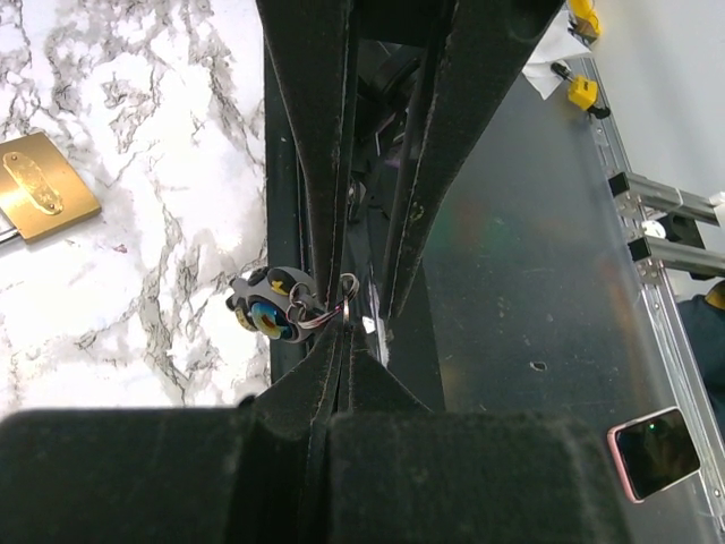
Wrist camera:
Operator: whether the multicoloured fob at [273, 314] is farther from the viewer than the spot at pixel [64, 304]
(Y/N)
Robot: N.
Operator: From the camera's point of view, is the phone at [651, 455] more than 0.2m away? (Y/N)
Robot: Y.
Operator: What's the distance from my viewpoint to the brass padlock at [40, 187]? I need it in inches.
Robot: The depth is 11.4in.
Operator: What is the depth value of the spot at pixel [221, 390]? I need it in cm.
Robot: The depth is 31.7cm.
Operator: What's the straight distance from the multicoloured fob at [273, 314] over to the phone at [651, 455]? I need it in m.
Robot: roughly 0.545m
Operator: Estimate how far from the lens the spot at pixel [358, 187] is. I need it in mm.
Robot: Its depth is about 430mm.
